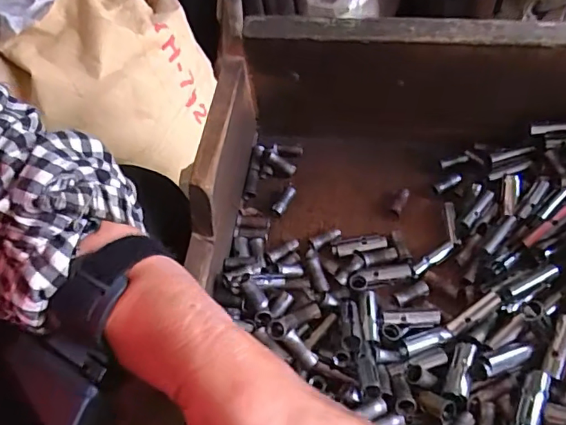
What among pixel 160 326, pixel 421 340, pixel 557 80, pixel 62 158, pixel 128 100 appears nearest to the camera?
pixel 160 326

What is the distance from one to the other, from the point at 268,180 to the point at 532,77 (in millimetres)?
211

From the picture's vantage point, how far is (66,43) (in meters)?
0.559

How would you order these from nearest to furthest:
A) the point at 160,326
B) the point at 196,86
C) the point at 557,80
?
the point at 160,326 → the point at 557,80 → the point at 196,86

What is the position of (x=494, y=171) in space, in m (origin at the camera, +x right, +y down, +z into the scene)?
(0.161, -0.031, 0.393)

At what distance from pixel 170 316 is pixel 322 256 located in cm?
16.5

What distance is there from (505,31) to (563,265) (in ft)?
0.524

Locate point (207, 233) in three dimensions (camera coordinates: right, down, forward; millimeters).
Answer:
(-49, 14, 336)

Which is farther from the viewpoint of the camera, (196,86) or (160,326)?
(196,86)

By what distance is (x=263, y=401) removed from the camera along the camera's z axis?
0.679 ft

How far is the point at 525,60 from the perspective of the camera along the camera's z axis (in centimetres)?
35.3

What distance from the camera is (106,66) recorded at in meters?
0.561

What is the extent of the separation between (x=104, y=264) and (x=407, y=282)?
0.204 m

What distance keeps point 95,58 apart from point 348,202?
0.335m

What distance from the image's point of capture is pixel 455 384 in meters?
0.299

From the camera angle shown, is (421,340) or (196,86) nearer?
(421,340)

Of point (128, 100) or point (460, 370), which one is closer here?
point (460, 370)

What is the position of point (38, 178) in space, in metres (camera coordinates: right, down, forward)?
(-0.131, -0.018, 0.276)

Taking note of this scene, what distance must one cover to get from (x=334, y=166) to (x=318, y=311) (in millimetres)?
141

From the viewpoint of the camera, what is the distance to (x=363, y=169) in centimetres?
42.9

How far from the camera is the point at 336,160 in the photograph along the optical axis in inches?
17.23

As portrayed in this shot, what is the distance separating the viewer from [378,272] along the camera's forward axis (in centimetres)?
35.6

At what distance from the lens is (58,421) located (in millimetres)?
249
